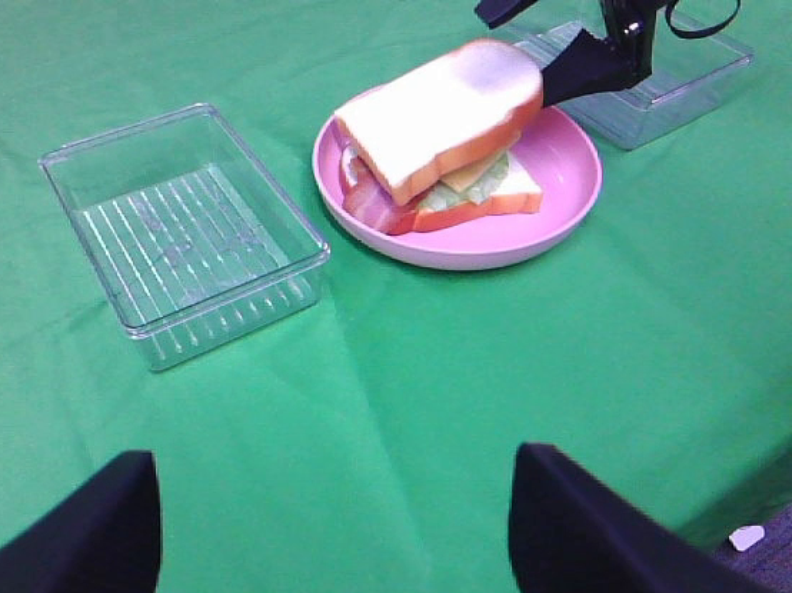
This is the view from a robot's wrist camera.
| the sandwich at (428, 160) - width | 13.8 cm |
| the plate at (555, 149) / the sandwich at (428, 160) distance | 14.0 cm |
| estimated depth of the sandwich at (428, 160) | 46.9 cm |
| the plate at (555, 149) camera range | 55.2 cm |
